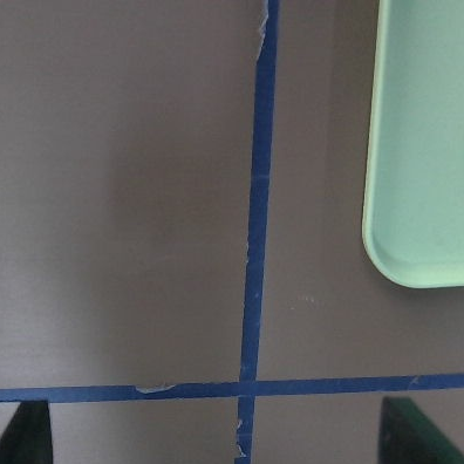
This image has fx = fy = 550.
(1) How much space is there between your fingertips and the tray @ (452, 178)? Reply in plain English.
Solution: Around 207 mm to the tray.
